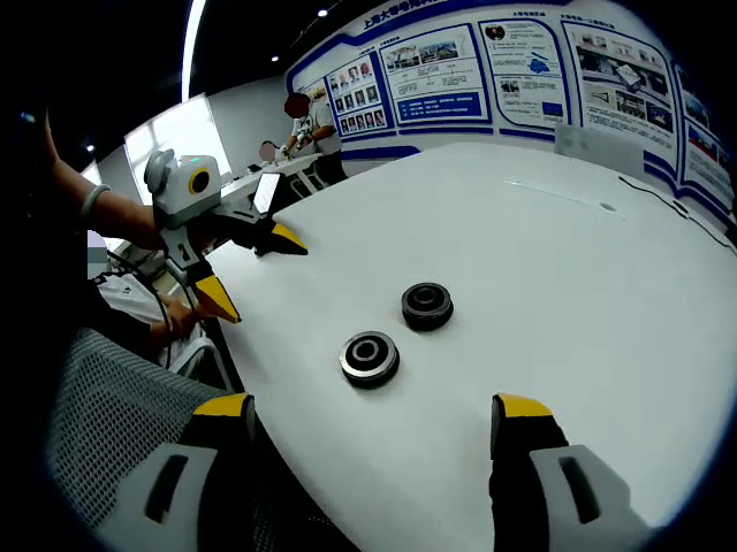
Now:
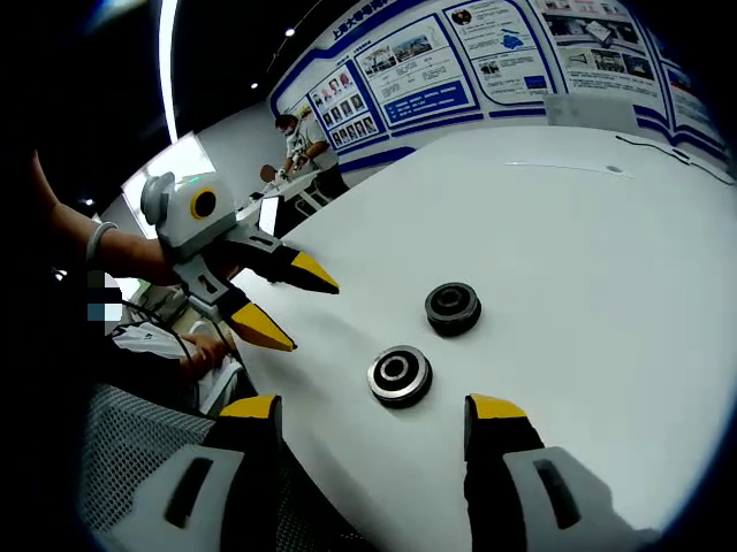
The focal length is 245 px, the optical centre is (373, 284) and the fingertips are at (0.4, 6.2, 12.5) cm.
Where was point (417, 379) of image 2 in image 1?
[385, 363]
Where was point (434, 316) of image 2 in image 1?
[409, 310]
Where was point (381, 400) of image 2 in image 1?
[349, 378]
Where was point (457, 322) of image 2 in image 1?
[430, 318]
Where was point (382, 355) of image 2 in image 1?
[356, 338]
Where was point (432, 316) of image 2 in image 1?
[407, 310]
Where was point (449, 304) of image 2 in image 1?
[424, 301]
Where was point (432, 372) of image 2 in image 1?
[399, 359]
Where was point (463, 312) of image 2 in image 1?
[436, 310]
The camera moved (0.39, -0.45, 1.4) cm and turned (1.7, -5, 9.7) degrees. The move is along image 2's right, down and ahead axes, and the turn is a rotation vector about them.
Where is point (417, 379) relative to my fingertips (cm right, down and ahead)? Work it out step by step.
Match in image 1: (385, 363)
Lens distortion: too large to triangulate
Depth ≈ 14.3 cm
Right of the camera ≈ 2.8 cm
Down from the camera ≈ 6.0 cm
Offset = (right, down, depth) - fingertips = (2.8, 6.0, 14.3) - (0.4, 6.2, 12.5) = (2.4, -0.2, 1.8) cm
Is that point where the fingertips would close? no
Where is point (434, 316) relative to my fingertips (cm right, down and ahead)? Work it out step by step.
Match in image 1: (409, 310)
Lens distortion: small
With the camera's turn undone = (409, 310) rotated by (-1.7, 5, -9.7) degrees = (436, 309)
Parallax in y = 309 - 316 = -7 px, too small to triangulate
Depth ≈ 17.8 cm
Right of the camera ≈ 4.6 cm
Down from the camera ≈ 2.5 cm
Offset = (right, down, depth) - fingertips = (4.6, 2.5, 17.8) - (0.4, 6.2, 12.5) = (4.2, -3.7, 5.3) cm
Is that point where the fingertips would close? no
